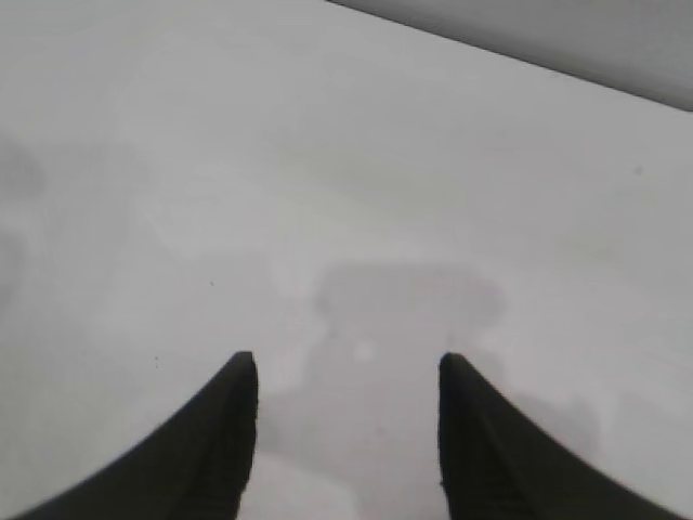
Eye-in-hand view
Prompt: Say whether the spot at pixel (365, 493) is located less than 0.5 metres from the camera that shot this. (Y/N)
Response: Y.

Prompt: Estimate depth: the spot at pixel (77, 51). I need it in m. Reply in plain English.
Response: Depth: 0.298 metres.

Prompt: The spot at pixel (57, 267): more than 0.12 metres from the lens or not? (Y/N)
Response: Y.

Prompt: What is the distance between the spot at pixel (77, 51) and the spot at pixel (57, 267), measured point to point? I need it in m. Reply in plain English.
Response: Looks like 0.116 metres.

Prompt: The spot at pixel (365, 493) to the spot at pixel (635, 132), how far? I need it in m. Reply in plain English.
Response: My estimate is 0.201 metres.

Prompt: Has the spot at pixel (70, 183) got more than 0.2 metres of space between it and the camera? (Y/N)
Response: Y.

